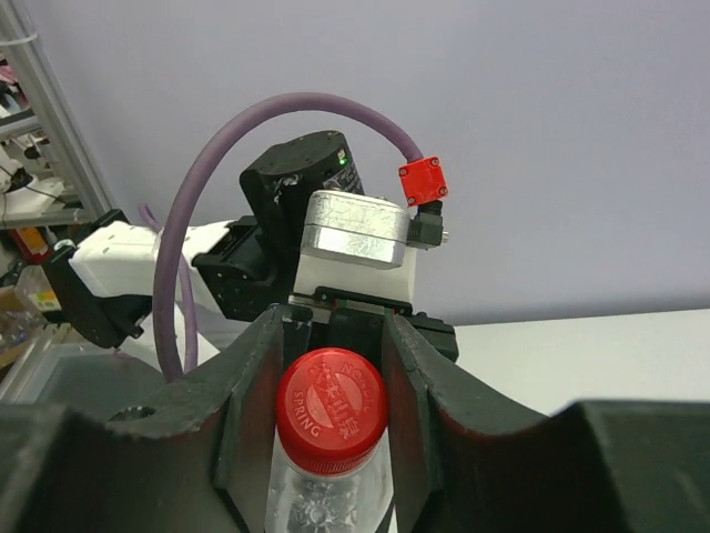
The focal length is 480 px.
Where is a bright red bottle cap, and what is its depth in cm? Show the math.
Pixel: (330, 396)
Edges: (331, 348), (331, 474)
Apparent size = 474 - 348 = 126 px
Real size: about 3.2 cm
Distance = focal length * real size / apparent size = 480 * 3.2 / 126 = 12.2 cm
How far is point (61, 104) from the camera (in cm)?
59.5
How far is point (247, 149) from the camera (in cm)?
64.2
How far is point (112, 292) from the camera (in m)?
0.471
